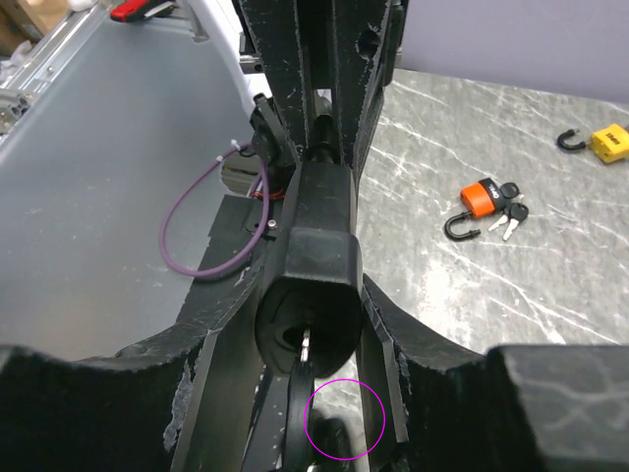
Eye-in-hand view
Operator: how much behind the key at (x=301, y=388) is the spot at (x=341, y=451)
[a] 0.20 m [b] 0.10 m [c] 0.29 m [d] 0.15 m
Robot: [c] 0.29 m
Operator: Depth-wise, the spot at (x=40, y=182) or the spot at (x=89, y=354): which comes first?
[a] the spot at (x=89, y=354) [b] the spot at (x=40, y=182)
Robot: [a] the spot at (x=89, y=354)
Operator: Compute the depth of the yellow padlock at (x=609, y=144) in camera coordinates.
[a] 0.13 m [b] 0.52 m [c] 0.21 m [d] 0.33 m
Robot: [b] 0.52 m
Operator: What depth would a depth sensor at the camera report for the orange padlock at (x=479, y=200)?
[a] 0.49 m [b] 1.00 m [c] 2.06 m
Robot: [a] 0.49 m
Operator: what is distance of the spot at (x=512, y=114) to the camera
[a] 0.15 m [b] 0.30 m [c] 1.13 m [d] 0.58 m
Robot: [d] 0.58 m
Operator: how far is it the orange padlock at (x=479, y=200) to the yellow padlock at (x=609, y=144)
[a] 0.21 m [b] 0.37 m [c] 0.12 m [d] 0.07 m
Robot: [a] 0.21 m
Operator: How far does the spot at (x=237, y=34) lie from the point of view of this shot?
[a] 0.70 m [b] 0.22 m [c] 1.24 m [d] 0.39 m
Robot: [d] 0.39 m
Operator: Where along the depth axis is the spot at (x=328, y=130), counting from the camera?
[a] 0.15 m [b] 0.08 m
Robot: [a] 0.15 m
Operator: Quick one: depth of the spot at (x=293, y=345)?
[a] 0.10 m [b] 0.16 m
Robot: [a] 0.10 m
